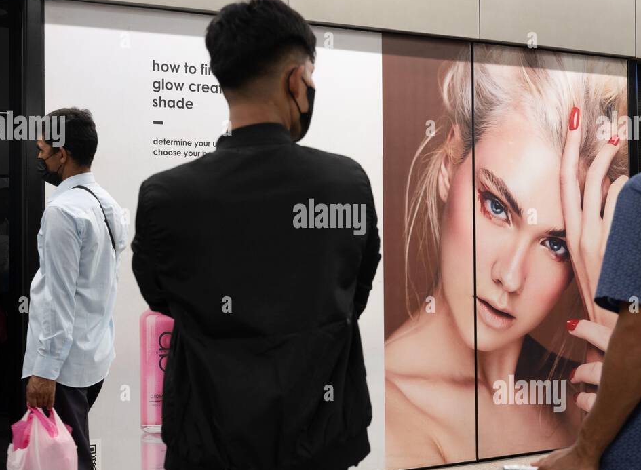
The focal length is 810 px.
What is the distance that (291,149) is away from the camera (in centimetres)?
142

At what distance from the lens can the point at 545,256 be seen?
5158 mm

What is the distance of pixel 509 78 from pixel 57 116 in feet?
9.42

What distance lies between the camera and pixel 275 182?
1.38 m

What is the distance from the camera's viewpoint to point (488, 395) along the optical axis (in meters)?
5.01

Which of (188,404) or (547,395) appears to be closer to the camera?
(188,404)

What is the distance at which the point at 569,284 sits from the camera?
5.27 m

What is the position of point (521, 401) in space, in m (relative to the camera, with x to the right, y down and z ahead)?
(1.30, 1.07, 5.15)

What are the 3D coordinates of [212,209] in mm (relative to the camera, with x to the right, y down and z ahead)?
(-180, -42, 1349)

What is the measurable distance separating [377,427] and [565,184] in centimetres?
202

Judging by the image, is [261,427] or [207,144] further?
[207,144]

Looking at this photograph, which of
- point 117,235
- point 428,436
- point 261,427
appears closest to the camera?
point 261,427

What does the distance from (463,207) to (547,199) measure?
63cm

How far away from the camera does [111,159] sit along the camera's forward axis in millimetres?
4051

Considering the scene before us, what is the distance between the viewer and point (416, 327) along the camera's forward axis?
4793 mm

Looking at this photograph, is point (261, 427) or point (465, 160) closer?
point (261, 427)

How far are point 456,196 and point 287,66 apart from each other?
3.55 metres

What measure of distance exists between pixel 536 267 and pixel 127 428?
2.70 metres

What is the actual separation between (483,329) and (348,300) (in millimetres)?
3727

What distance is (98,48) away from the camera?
404 cm

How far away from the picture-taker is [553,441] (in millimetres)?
5257

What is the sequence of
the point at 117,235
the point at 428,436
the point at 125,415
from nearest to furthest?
1. the point at 117,235
2. the point at 125,415
3. the point at 428,436

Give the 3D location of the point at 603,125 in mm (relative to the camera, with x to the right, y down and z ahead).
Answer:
(1918, -740, 5453)
